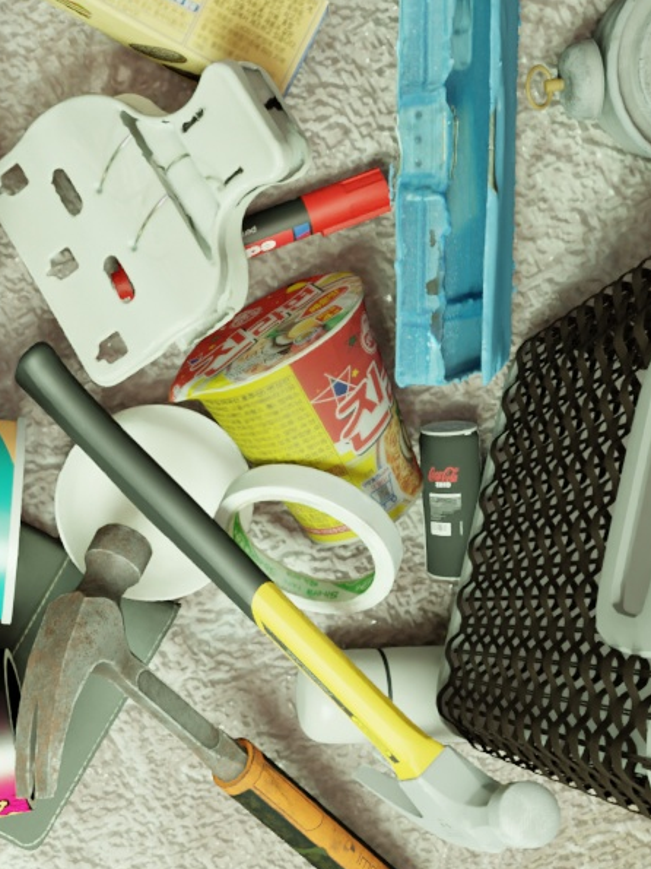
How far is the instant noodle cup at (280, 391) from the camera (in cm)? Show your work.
Opposite edges: (243, 308), (354, 539)
True size ≈ 12.9 cm
Apparent size = sqrt((354 - 243)^2 + (539 - 308)^2) = 256 px
Focal length ≈ 1340 px
Distance from the camera = focal length * true size / apparent size = 1340 * 12.9 / 256 = 67.5 cm
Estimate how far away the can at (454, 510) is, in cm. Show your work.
Opposite edges: (447, 420), (456, 580)
True size ≈ 8.6 cm
Apparent size = sqrt((456 - 447)^2 + (580 - 420)^2) = 160 px
Distance from the camera = focal length * true size / apparent size = 1340 * 8.6 / 160 = 72.0 cm
